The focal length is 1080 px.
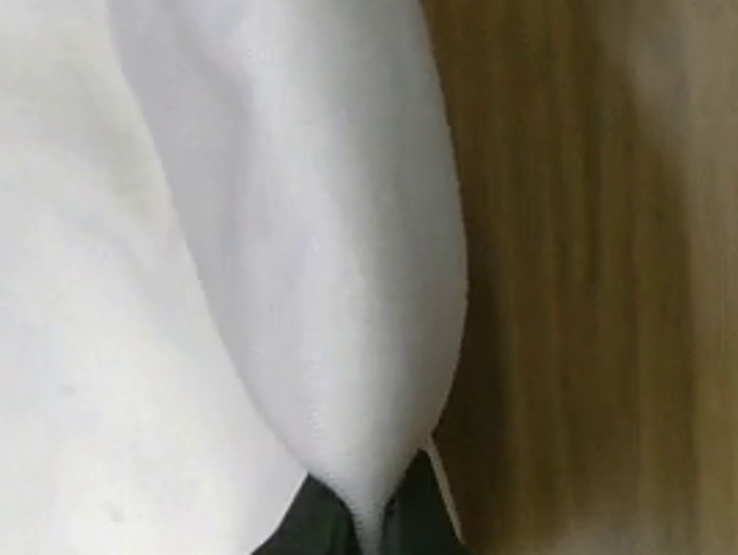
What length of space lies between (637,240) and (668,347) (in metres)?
0.02

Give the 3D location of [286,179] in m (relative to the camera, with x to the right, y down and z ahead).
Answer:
(-0.010, -0.011, 0.130)

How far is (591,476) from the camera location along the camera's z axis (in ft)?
0.68

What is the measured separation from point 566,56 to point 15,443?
0.523 feet

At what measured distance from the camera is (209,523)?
0.784 ft

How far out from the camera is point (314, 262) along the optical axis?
0.13 meters

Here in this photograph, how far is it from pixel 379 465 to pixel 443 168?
0.123ft

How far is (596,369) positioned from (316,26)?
10.5cm

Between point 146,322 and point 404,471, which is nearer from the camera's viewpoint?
point 404,471

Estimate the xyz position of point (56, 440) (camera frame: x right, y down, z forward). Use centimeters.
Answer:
(-7.4, 3.9, 25.8)

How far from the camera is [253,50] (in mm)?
132

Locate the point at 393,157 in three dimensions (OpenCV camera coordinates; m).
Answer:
(0.003, -0.014, 0.129)

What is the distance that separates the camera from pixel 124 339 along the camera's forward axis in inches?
9.75

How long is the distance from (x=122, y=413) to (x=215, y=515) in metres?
0.03

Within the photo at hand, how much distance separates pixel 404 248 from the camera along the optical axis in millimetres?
128

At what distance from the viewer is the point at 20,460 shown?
26.3 cm

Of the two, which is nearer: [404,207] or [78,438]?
[404,207]

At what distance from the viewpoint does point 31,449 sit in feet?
0.86

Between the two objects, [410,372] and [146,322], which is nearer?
[410,372]

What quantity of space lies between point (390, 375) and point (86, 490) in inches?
5.94

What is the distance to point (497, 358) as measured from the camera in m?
0.22
